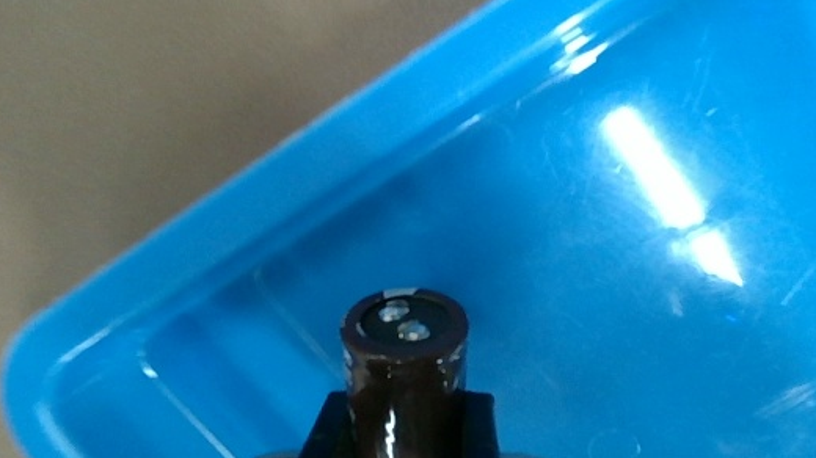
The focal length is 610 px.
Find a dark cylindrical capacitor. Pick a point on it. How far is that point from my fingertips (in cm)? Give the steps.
Where the fingertips would meet: at (407, 449), depth ≈ 16.4 cm
Dark cylindrical capacitor: at (404, 334), depth ≈ 14.1 cm
Ahead = object depth - fingertip depth = 14.1 - 16.4 = -2.3 cm
Right of the fingertips ≈ 0.1 cm
Down from the fingertips ≈ -3.6 cm
Straight-line distance = √(ahead² + right² + down²) = √((-2.3)² + 0.1² + (-3.6)²) = 4.3 cm
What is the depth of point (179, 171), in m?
0.17
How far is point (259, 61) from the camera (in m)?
0.16
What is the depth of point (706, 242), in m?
0.17
